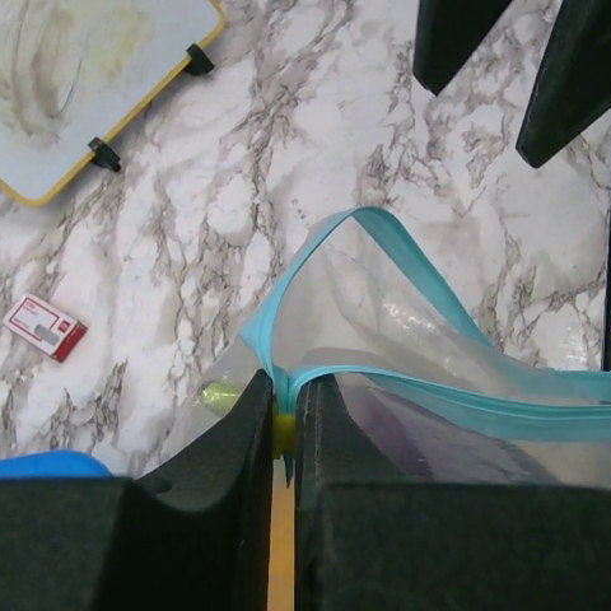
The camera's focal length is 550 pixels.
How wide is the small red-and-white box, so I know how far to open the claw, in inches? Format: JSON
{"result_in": 1.4}
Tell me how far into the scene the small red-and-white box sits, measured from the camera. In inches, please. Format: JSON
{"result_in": 19.1}
